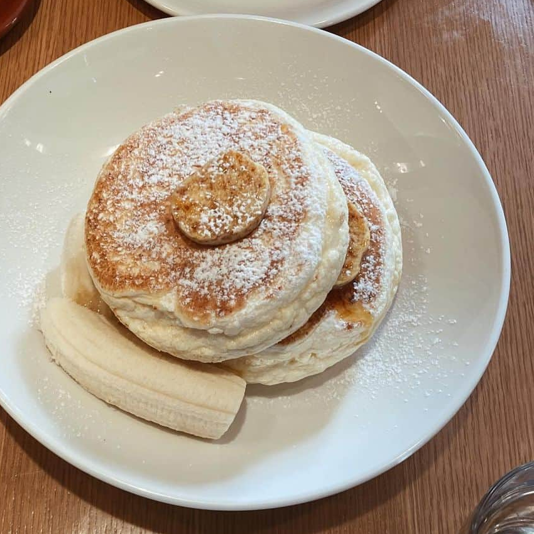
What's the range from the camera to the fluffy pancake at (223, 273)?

45.4 cm

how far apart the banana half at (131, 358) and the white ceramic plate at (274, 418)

7.0 cm

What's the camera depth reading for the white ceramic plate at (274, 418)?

47.3 cm

